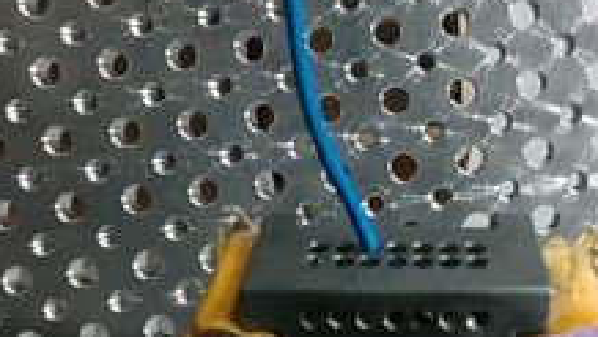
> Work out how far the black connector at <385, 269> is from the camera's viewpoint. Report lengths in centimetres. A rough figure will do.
11
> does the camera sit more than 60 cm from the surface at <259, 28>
no
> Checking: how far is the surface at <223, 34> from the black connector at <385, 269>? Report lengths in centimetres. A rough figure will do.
15
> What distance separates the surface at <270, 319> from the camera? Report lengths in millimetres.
111
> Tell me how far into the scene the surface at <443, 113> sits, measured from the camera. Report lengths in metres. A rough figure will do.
0.24
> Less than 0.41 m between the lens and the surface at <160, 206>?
yes
